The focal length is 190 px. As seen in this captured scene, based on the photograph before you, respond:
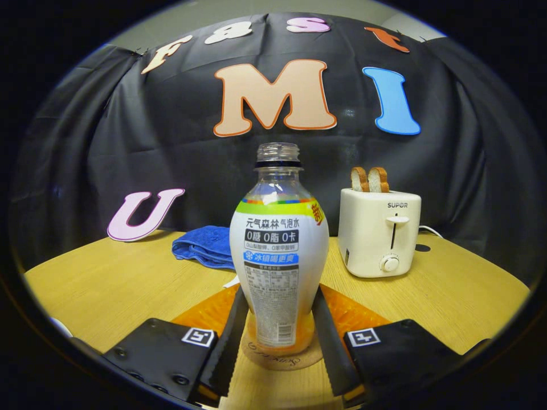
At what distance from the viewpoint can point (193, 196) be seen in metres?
0.638

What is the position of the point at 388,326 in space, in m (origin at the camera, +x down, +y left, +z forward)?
(0.067, -0.056, 0.057)

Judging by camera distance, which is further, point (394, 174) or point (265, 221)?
point (394, 174)

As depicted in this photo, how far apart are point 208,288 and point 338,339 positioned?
26.9 cm

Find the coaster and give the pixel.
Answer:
[282,354]

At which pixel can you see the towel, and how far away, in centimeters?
[202, 246], 39.3 centimeters

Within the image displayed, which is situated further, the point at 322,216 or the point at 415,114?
the point at 415,114

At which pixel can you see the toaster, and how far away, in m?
[380,232], 0.255 m

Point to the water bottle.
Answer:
(280, 250)

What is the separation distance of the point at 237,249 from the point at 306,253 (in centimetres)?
3.8

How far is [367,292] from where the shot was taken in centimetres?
23.7

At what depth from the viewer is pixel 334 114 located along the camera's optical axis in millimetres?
458

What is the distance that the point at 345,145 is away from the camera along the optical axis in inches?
18.86

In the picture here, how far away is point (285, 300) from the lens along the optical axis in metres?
0.096

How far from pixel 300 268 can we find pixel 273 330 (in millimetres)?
69

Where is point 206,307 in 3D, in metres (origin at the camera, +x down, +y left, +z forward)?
(0.074, 0.044, 0.096)

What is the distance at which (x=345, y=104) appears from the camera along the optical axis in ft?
1.452

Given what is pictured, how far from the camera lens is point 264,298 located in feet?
0.321

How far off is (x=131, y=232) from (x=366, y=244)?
2.220 ft

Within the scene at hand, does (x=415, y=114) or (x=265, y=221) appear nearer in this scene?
(x=265, y=221)

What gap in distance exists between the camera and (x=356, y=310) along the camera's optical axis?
0.289 feet
